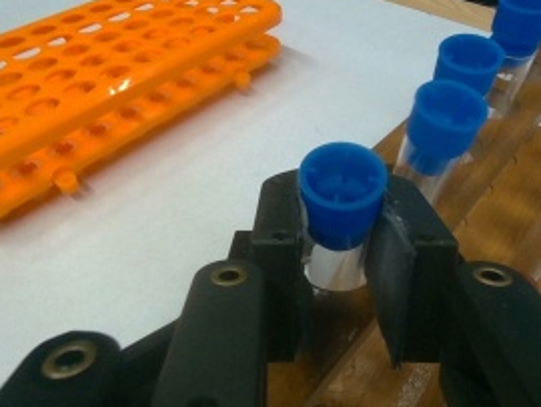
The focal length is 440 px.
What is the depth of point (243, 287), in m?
0.067
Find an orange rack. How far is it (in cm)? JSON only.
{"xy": [1, 115], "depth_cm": 22.6}
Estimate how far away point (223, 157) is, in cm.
27.1
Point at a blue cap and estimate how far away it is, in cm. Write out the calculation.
Position in the image: (341, 171)
Edge pixels: (342, 143), (342, 249)
Size in the image = 249 - 143 = 106 px
Actual size: about 2.1 cm
Depth = focal length * actual size / size in the image = 440 * 2.1 / 106 = 8.7 cm
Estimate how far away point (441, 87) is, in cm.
10.0
